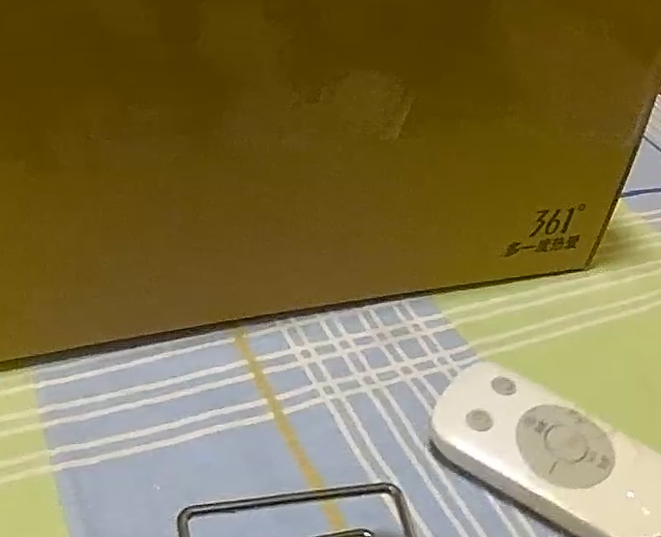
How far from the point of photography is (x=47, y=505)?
18.0cm

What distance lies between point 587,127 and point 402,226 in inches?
3.03

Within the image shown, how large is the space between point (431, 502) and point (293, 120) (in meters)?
0.11

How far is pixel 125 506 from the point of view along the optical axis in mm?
183

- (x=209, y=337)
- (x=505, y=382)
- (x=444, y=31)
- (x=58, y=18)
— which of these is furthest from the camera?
(x=209, y=337)

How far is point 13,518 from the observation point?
0.17 m

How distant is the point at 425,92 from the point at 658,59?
9.5 cm

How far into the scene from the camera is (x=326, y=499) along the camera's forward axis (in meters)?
0.19

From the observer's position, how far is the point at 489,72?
212 millimetres

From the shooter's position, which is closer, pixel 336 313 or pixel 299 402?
pixel 299 402

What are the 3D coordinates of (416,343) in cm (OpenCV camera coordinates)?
(3.0, 2.6, 24.9)

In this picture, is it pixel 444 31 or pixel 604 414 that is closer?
pixel 444 31

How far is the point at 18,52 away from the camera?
0.16 meters

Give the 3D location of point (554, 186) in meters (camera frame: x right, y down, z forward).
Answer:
(0.082, -0.032, 0.256)

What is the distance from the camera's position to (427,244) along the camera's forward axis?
0.827ft

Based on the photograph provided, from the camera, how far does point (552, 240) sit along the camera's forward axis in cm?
27.7

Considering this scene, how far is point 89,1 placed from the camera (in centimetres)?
15.5

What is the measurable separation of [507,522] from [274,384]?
0.09m

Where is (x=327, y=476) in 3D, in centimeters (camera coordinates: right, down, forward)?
(-0.1, 5.9, 20.0)

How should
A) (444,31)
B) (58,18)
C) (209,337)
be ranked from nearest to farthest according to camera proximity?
(58,18) → (444,31) → (209,337)

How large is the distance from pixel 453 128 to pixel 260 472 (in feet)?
0.39

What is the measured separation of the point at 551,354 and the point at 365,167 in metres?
0.10

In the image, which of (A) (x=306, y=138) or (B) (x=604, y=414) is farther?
(B) (x=604, y=414)
